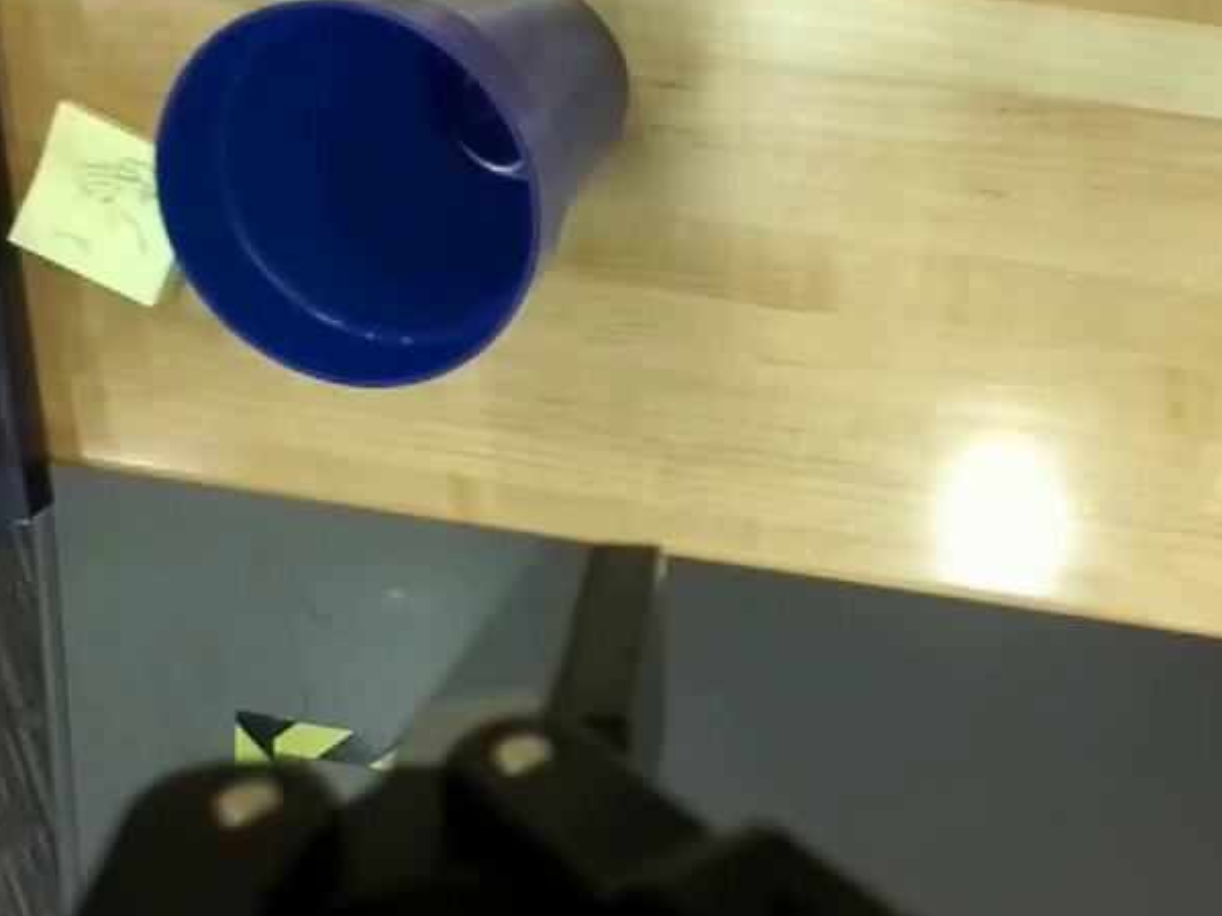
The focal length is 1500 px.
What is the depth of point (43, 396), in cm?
53.2
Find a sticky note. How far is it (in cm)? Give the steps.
Pixel: (84, 229)
Endpoints: (78, 272), (139, 139)
Size in the image = sqrt((139 - 78)**2 + (272 - 139)**2) = 146 px
Real size ~ 4.9 cm
Depth = focal length * real size / size in the image = 1500 * 4.9 / 146 = 50.3 cm
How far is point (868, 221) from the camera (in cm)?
47.7
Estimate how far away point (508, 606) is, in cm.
168.6
